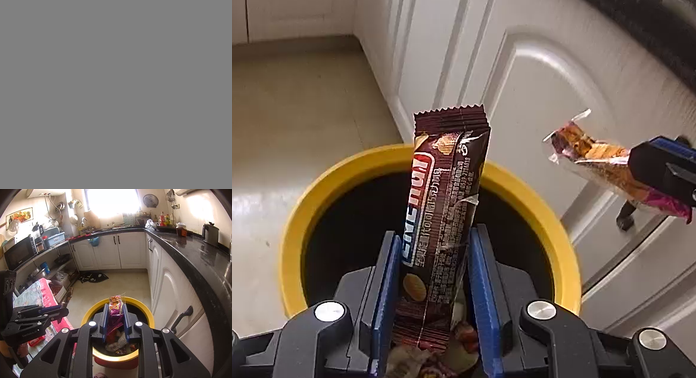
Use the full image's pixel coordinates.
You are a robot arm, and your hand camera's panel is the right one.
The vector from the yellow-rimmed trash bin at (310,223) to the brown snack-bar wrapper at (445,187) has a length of 236 millimeters.
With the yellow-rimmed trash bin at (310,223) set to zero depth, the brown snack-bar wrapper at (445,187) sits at -196 millimeters.
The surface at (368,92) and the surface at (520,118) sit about 870 millimeters from each other.
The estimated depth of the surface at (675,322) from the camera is 322 millimeters.
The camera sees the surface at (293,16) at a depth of 1121 millimeters.
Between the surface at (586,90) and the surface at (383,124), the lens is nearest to the surface at (586,90).
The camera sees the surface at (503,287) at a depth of 92 millimeters.
